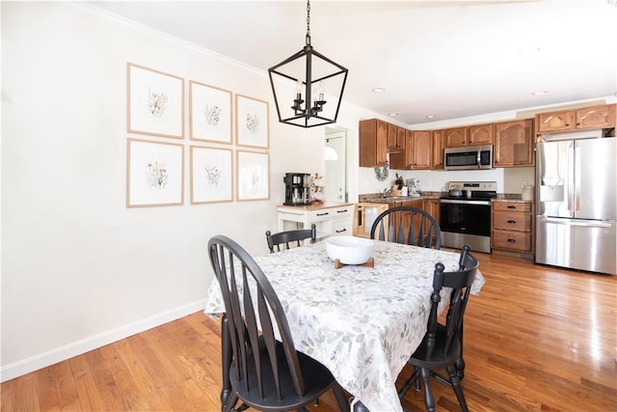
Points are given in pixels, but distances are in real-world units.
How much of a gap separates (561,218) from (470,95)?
2045 millimetres

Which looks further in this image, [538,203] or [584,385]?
[538,203]

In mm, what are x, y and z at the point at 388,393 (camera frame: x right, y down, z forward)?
(239, 562, 884)

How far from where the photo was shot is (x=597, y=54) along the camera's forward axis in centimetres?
280

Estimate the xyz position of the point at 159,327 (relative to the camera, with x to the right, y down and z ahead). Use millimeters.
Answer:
(-1239, 1011, 2447)

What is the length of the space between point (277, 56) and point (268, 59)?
112 millimetres

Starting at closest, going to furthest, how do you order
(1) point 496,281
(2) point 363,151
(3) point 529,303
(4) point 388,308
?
(4) point 388,308
(3) point 529,303
(1) point 496,281
(2) point 363,151

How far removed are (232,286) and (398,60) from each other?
277 centimetres

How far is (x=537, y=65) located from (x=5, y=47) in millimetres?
4392

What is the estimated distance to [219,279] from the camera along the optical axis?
1114 millimetres

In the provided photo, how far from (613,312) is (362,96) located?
3514mm

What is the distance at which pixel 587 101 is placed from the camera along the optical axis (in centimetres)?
433

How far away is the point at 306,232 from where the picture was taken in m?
2.09

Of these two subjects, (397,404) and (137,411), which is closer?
(397,404)

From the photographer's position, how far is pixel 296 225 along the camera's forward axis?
3.61 m

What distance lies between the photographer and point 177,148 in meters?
2.52

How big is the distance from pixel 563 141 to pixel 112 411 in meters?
5.31

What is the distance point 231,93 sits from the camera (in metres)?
2.91

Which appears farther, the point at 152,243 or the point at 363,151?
the point at 363,151

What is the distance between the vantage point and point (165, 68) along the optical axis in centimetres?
244

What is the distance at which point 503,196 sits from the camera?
511 cm

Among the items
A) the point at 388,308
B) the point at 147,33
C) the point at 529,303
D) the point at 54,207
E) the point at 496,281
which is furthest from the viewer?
the point at 496,281

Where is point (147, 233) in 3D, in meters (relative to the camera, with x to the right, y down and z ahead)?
(-1.31, 0.23, 2.39)
